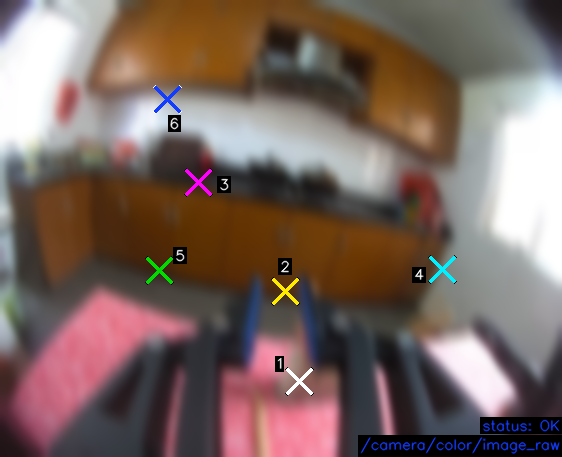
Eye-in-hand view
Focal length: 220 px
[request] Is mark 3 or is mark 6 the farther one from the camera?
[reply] mark 6
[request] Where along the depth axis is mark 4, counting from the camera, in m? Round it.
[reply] approximately 1.6m
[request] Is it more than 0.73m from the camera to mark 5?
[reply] yep
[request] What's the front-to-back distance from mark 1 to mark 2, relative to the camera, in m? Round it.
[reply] approximately 1.3m
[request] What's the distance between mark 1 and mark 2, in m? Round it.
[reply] approximately 1.3m
